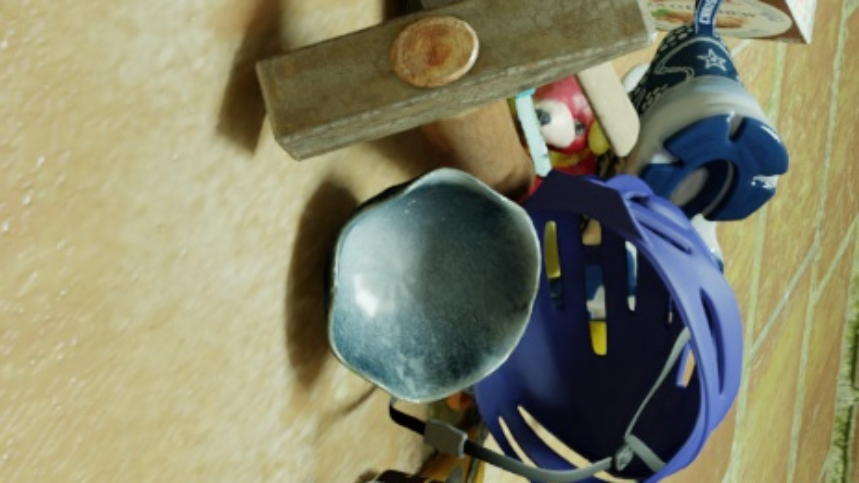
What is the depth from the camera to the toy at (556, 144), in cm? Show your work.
Edge pixels: (565, 77), (591, 176)
Actual size parallel to the image plane ≈ 6.1 cm
Size in the image = √((591 - 565)² + (176 - 77)²) = 102 px
Focal length ≈ 1700 px
Distance = focal length · actual size / size in the image = 1700 · 6.1 / 102 = 101.7 cm
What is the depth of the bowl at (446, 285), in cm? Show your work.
Edge pixels: (435, 169), (435, 401)
Actual size parallel to the image plane ≈ 10.9 cm
Size in the image = 401 - 169 = 232 px
Distance = focal length · actual size / size in the image = 1700 · 10.9 / 232 = 79.9 cm
